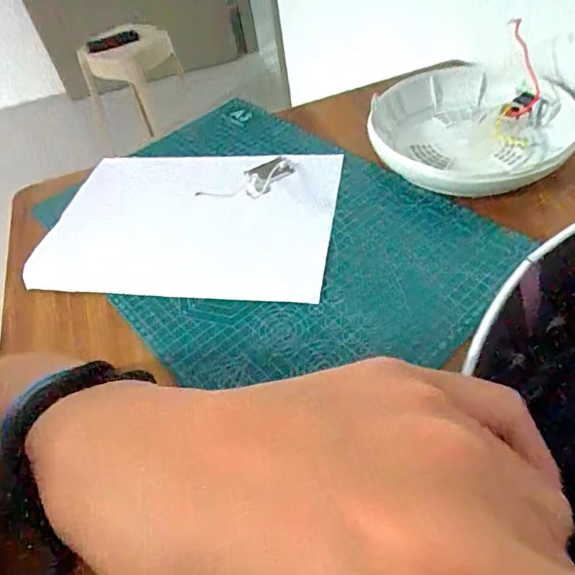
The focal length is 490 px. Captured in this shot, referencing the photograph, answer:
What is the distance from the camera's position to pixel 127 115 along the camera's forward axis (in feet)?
1.544

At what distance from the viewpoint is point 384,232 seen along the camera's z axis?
1.487 feet

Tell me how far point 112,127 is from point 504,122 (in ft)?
1.332

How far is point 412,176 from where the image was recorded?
44.9cm

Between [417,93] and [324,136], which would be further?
[324,136]

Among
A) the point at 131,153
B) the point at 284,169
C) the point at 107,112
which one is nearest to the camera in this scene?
the point at 107,112

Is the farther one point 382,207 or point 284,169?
point 284,169

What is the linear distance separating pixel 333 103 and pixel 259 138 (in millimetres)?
103

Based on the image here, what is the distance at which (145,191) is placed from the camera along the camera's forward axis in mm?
585

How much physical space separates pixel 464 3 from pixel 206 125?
16.19 inches

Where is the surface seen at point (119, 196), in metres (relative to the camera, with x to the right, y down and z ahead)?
(-0.203, -0.111, 0.594)

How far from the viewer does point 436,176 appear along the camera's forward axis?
44.5 cm

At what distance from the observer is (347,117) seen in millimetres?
637

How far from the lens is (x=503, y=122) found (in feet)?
1.658

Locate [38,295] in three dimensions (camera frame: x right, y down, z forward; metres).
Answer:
(-0.238, 0.008, 0.473)

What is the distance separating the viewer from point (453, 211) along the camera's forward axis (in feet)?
1.511

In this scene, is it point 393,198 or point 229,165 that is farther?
point 229,165

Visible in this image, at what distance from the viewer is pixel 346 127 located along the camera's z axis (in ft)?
2.134

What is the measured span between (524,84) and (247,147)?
0.327m

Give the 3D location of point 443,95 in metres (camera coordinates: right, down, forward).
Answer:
(0.176, -0.216, 0.549)

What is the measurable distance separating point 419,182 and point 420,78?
184mm

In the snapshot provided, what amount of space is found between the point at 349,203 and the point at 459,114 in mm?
179

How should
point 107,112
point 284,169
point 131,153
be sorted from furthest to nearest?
1. point 131,153
2. point 284,169
3. point 107,112
